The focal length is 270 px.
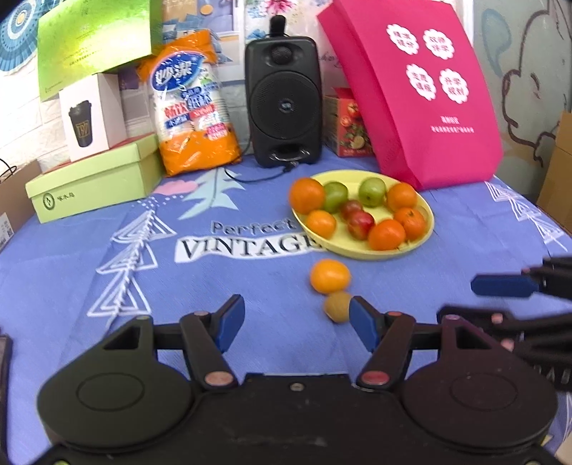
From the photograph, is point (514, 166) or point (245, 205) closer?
point (245, 205)

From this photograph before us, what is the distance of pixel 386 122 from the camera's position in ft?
1.183

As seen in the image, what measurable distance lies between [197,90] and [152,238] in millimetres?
278

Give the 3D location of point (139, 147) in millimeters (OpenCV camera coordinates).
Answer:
(-247, -140, 353)

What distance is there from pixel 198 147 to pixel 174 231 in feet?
0.622

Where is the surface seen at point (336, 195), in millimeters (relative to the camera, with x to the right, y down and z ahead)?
(51, -51, 327)

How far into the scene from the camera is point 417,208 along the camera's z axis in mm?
323

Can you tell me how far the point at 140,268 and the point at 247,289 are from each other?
13.2cm

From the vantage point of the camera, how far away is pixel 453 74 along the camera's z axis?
0.385m

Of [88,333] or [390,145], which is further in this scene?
[390,145]

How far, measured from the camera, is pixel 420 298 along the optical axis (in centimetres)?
22.7

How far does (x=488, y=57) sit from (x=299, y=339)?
85.7cm

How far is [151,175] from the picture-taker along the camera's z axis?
0.410m

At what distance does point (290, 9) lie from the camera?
0.394 m

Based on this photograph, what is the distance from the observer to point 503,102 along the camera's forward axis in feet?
1.885

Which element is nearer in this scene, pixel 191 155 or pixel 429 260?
pixel 429 260

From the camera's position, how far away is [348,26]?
0.345m

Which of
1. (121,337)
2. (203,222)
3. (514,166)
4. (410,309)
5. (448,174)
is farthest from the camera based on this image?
(514,166)

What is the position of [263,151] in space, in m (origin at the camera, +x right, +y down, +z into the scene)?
(-0.056, -0.147, 0.443)

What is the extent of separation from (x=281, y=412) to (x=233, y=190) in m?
0.365

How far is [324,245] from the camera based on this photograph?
28.5 centimetres

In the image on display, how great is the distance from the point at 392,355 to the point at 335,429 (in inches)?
1.32

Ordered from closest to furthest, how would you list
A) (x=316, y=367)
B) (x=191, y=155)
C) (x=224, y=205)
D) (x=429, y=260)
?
(x=316, y=367) → (x=429, y=260) → (x=224, y=205) → (x=191, y=155)
